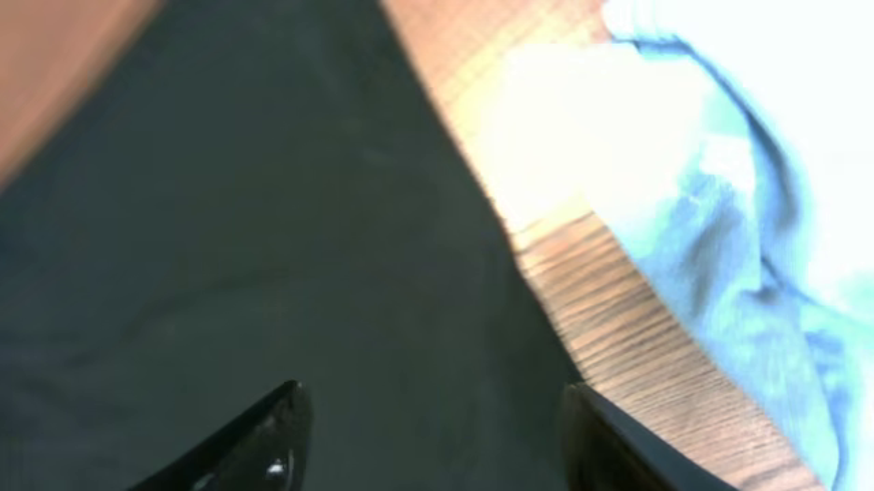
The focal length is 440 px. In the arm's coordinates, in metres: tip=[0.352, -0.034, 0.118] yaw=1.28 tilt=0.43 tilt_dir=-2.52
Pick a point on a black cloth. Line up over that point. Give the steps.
Black cloth: at (253, 240)
Going straight down, the gripper lands at: (524, 273)
Offset right in the image ≈ -0.167 m
Offset up in the image ≈ 0.005 m
Image right, in the arm's axes = (cos(yaw), sin(yaw)) = (cos(1.28), sin(1.28)) = (0.287, 0.958)
Image up, in the arm's axes = (-sin(yaw), cos(yaw)) = (-0.958, 0.287)
Move = offset right * image right + offset up * image up = -0.167 * (0.287, 0.958) + 0.005 * (-0.958, 0.287) = (-0.053, -0.159) m
New position = tip + move = (0.352, -0.034) + (-0.053, -0.159) = (0.299, -0.193) m
Length of the move = sqrt((-0.053)^2 + (-0.159)^2) = 0.168 m
Lined up already (within 0.02 m)? 0.168 >= 0.02, so no
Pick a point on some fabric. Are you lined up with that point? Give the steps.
Fabric: at (724, 107)
Going straight down, the gripper lands at: (524, 273)
Offset right in the image ≈ 0.069 m
Offset up in the image ≈ 0.071 m
Image right, in the arm's axes = (cos(yaw), sin(yaw)) = (cos(1.28), sin(1.28)) = (0.287, 0.958)
Image up, in the arm's axes = (-sin(yaw), cos(yaw)) = (-0.958, 0.287)
Move = offset right * image right + offset up * image up = 0.069 * (0.287, 0.958) + 0.071 * (-0.958, 0.287) = (-0.048, 0.086) m
New position = tip + move = (0.352, -0.034) + (-0.048, 0.086) = (0.304, 0.052) m
Length of the move = sqrt((-0.048)^2 + 0.086^2) = 0.098 m
Lined up (within 0.02 m)? 0.098 >= 0.02, so no
